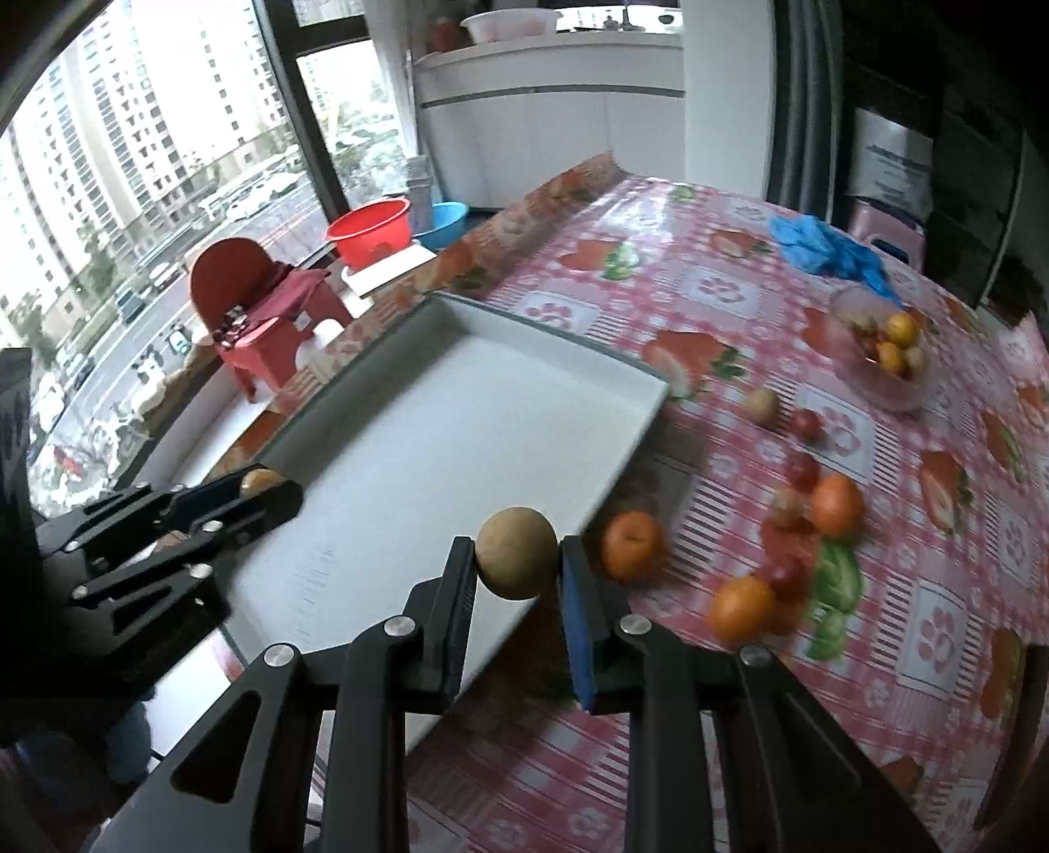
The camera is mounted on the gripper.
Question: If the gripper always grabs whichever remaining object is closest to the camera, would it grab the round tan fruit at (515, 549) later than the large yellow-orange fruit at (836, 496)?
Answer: No.

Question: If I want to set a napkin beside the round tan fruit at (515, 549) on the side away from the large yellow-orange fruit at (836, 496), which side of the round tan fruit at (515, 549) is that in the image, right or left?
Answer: Left.

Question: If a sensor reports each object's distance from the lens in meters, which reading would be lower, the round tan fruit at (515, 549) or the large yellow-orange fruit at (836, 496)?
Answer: The round tan fruit.

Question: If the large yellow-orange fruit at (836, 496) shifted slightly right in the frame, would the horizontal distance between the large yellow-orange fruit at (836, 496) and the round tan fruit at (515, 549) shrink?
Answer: No.

